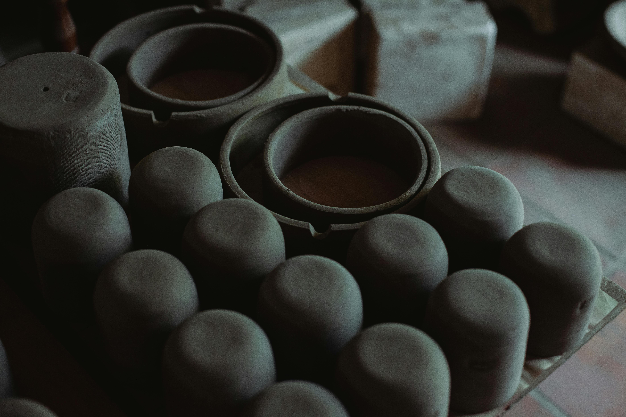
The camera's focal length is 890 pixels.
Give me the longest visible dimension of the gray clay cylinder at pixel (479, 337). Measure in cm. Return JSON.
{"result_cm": 8.9}

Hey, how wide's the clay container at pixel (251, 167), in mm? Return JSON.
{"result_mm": 171}

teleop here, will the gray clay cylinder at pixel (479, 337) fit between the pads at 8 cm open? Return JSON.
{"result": true}

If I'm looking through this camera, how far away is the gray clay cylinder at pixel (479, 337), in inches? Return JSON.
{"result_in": 21.8}

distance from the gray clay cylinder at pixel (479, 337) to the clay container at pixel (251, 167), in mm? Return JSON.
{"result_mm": 271}

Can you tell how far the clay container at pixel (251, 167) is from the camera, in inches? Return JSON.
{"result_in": 29.3}

